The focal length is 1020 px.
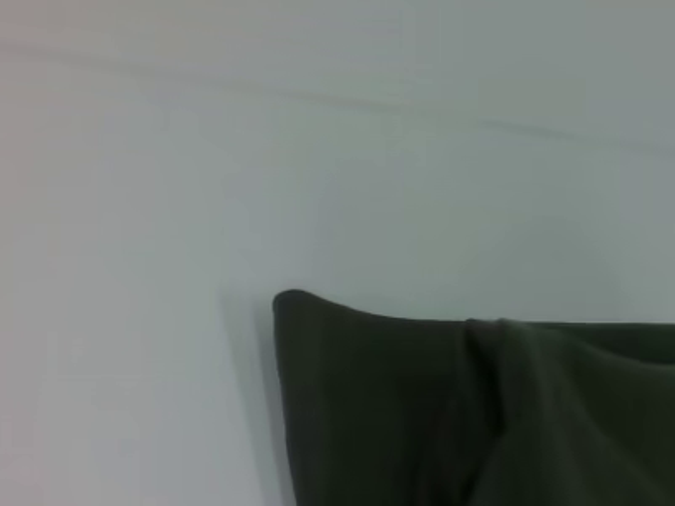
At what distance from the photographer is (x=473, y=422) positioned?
26.6 centimetres

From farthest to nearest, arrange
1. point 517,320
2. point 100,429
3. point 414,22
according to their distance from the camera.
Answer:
point 414,22, point 517,320, point 100,429

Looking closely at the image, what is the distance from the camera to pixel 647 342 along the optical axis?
314 mm

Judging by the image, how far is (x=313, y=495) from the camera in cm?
24.2

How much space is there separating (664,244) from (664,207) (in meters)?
0.018

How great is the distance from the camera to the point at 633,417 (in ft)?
0.932

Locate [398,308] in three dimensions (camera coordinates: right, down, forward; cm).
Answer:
(1.7, 1.6, 29.0)

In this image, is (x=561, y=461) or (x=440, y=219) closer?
(x=561, y=461)

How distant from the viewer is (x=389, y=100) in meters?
0.347

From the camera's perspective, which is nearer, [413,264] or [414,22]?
[413,264]

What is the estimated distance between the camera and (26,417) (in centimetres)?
23.3

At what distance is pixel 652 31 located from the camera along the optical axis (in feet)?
1.412

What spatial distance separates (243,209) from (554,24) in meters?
0.178

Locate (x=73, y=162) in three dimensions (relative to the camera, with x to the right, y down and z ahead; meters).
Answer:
(-0.072, -0.025, 0.285)

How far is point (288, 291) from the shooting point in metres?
0.277

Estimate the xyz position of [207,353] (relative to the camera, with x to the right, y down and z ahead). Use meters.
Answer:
(-0.033, 0.026, 0.260)

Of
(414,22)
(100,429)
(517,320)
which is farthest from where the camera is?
(414,22)

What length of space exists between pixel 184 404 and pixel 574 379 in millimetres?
108

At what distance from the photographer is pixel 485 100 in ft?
1.196

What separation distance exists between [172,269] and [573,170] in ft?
0.506

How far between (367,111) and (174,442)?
143 mm

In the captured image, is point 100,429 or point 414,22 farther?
point 414,22

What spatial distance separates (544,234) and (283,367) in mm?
112
